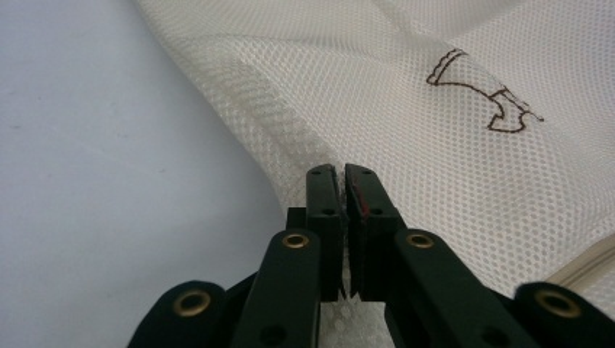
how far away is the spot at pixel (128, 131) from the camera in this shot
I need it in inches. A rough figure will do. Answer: 7 inches
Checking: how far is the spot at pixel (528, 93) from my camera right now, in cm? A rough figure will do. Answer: 23 centimeters
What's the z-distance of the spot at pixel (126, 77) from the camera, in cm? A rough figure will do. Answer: 19 centimeters
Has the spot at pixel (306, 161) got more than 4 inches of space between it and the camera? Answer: yes
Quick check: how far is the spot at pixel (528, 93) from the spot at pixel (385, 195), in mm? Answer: 205 millimeters
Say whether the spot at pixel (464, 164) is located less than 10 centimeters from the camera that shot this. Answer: no
